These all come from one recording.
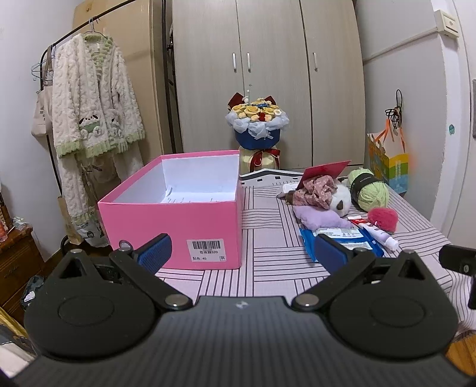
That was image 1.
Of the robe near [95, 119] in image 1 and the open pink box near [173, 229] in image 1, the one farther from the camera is the robe.
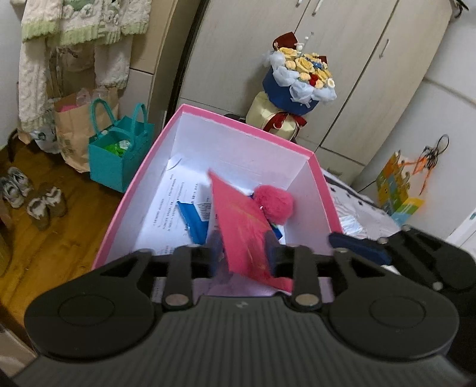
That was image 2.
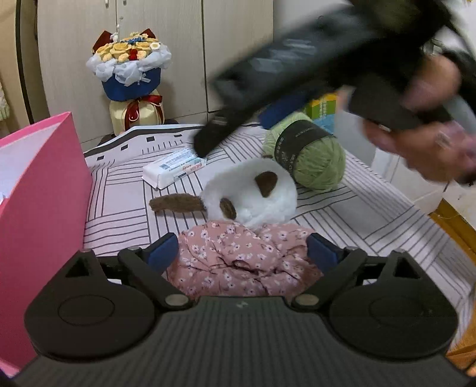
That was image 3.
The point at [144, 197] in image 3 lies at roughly 25 cm from the camera.
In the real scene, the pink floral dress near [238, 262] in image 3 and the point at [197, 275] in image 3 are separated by 3 cm, point to point.
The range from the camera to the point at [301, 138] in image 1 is 115 cm.
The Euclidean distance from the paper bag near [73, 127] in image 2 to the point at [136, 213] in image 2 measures 81 cm.
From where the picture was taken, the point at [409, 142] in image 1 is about 72 cm away.
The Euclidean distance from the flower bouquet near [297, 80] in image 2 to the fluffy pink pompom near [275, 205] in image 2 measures 45 cm.
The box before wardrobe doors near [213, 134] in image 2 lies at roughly 30 cm from the camera.
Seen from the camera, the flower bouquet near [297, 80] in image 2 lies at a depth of 59 cm.
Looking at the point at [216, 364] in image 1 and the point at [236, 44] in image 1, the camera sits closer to the point at [216, 364] in image 1.
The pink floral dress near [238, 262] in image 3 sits 14 cm from the camera.
